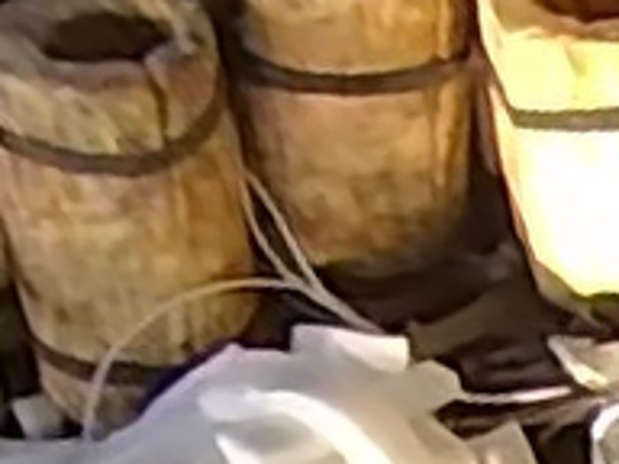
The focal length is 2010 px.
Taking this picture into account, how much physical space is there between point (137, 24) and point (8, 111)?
0.060 m

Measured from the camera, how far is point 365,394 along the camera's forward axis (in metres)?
0.678

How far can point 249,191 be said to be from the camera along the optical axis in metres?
0.771

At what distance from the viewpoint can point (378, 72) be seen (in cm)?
74.9

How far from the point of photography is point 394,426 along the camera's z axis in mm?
668

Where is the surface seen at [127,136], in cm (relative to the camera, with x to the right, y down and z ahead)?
(-6.2, -3.3, 70.6)

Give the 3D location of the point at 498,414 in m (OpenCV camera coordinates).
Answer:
(0.066, 0.064, 0.701)

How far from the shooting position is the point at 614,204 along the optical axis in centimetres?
72.2

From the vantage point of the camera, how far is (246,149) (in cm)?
79.0

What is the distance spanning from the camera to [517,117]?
713mm

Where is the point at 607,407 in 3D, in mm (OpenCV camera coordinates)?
(101, 60, 675)

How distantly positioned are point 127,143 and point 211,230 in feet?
0.185

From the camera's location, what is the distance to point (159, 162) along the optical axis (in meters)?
0.714

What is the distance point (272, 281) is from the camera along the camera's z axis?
770mm

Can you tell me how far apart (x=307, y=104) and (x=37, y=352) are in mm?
142
